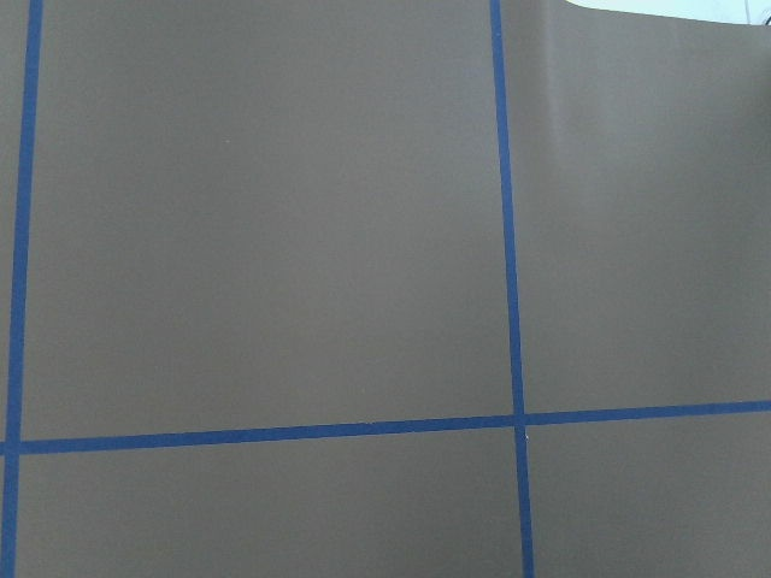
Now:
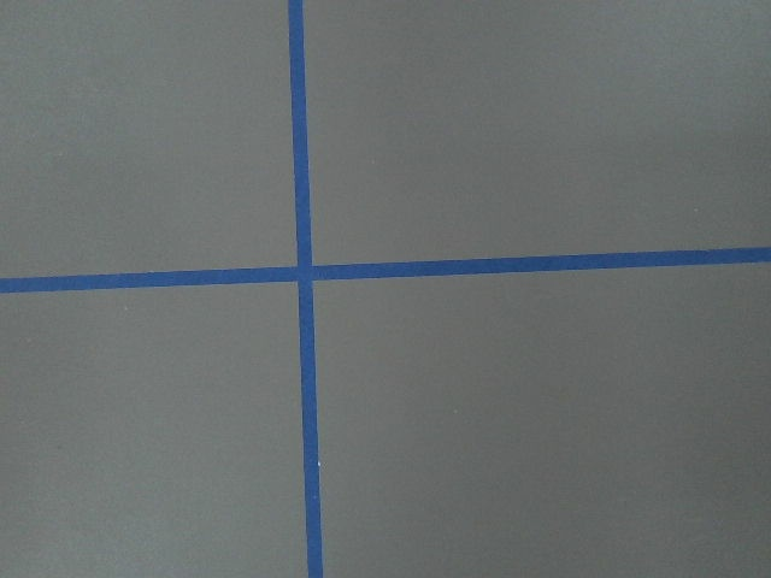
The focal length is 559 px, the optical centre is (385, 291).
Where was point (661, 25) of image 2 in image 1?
[340, 243]
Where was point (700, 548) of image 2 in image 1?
out of view
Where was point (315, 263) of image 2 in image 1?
[23, 438]
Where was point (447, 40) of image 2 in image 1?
[162, 244]
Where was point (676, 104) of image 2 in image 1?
[350, 305]
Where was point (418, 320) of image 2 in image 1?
[121, 489]
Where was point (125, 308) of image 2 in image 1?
out of view
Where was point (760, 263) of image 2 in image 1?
[412, 433]
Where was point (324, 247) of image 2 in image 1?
[33, 424]
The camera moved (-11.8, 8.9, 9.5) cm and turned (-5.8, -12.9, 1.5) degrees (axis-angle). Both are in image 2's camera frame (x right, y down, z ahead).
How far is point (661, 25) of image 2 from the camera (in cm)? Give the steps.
In image 1: (340, 243)
Lens distortion: small
Corrected for the turn = (340, 243) rotated by (5.8, 12.9, -1.5) degrees = (465, 184)
Parallax in x = 465 − 661 = -196 px
Pixels from centre = 465 − 385 = 80 px
Depth = (focal length × move right − pixels from centre × move ahead) / parallax = (559 × (-11.8) − 80 × 9.5) / (-196) = (-6596.2 − 760) / (-196) = -7356.2 / (-196) = 37.5 cm
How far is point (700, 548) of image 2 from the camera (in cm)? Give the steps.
In image 1: out of view, so can't triangulate
Depth by eye ≈ 37.0 cm
